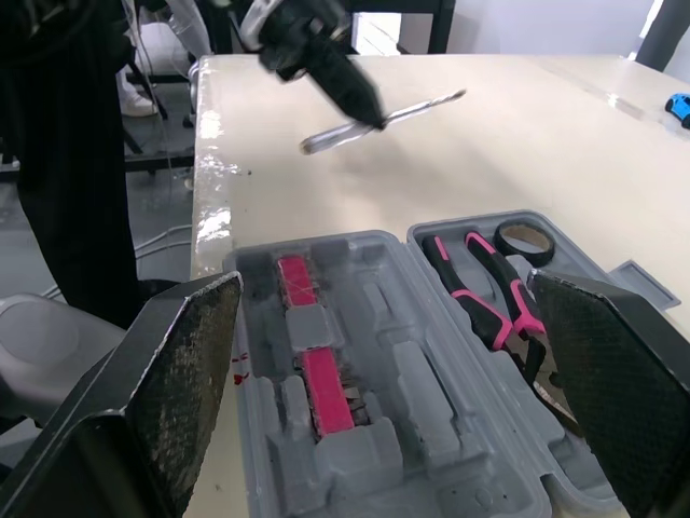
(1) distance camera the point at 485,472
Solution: approximately 0.186 meters
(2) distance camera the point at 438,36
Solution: approximately 1.155 meters
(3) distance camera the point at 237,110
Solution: approximately 0.498 meters
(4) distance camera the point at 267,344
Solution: approximately 0.234 meters
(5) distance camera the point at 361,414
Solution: approximately 0.206 meters
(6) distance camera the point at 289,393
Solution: approximately 0.206 meters
